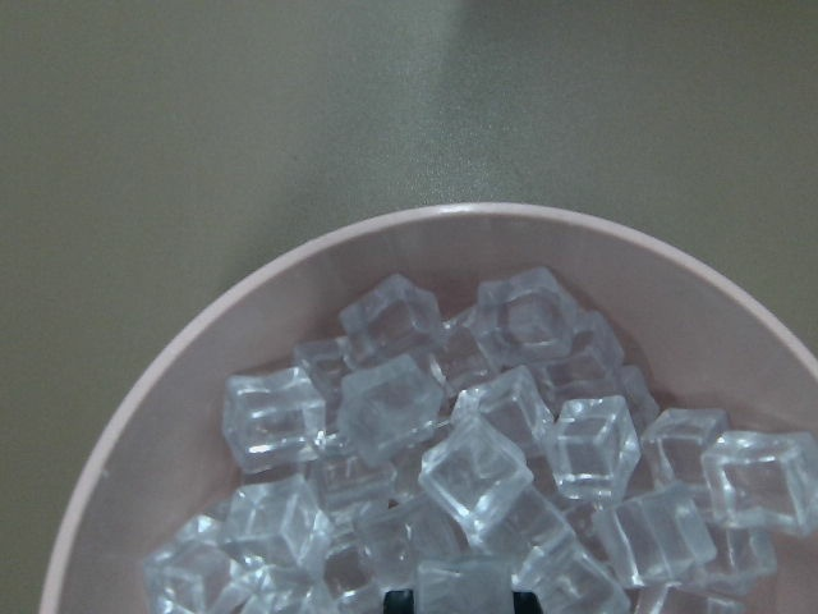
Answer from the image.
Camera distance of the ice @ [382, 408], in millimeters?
Somewhere near 173 mm.
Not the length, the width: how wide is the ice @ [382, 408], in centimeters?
About 3.2 cm.
